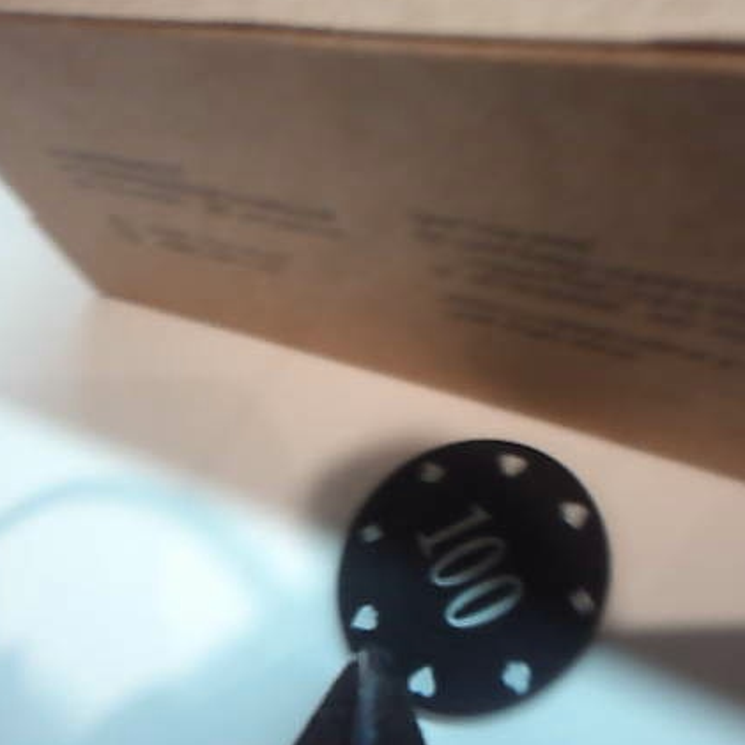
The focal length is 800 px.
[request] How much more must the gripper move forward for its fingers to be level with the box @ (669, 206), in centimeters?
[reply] 1.1 centimeters
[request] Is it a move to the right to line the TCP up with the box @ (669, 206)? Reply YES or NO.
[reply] YES
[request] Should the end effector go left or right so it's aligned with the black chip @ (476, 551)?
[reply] Right
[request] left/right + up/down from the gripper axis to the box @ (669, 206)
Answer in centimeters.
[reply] Right by 3.0 centimeters, then up by 5.3 centimeters
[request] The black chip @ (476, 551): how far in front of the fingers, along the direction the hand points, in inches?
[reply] 0.7 inches
